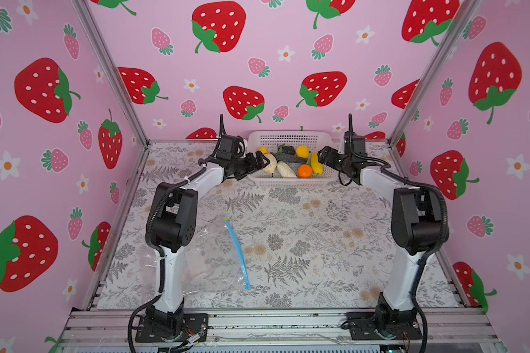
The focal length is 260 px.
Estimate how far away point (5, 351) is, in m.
0.581
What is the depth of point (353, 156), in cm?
81.0
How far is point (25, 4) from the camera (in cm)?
63.3
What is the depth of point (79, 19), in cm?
82.3
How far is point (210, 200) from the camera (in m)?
1.038
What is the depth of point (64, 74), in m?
0.762
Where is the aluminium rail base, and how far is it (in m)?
(88, 336), 0.747 m
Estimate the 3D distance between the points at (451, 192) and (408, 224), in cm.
51.1
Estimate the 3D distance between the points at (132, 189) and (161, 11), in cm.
68.9
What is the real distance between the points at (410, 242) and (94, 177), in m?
0.933
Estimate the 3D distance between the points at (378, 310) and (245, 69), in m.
0.893
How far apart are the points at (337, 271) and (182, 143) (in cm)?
85.0
